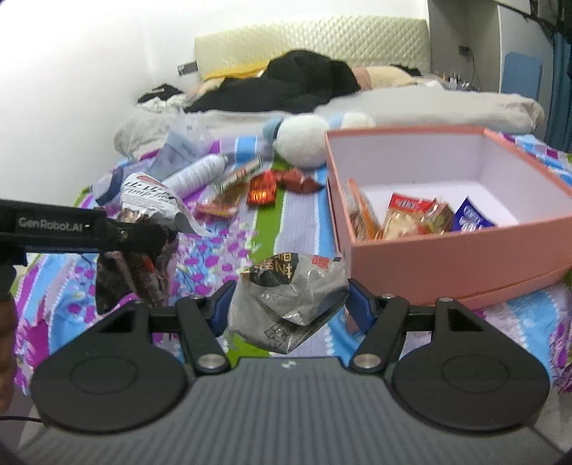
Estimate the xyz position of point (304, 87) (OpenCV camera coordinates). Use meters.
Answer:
(0.052, -0.488, 0.887)

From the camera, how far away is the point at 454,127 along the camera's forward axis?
1.337 feet

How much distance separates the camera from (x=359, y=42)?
5.123 feet

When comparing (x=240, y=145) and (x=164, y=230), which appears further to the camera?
(x=240, y=145)

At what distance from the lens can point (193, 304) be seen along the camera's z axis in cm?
8.7

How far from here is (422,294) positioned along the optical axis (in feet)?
0.713

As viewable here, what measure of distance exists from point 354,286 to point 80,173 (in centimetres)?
153.8

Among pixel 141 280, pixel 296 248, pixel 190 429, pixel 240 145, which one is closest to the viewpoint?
pixel 190 429

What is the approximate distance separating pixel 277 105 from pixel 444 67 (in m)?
1.740

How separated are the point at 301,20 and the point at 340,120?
5.140ft

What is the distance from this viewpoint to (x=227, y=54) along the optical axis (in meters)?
1.652

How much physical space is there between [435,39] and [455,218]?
80.14 inches

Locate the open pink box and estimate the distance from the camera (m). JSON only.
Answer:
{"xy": [447, 250], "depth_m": 0.186}

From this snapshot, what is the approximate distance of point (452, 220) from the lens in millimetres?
337

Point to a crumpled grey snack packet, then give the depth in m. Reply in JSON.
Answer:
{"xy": [291, 297], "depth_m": 0.122}

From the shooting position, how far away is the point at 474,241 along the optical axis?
18.1 cm

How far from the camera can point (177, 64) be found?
175.2cm

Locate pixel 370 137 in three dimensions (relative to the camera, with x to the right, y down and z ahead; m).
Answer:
(0.139, -0.146, 0.432)

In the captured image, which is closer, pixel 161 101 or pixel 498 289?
pixel 498 289
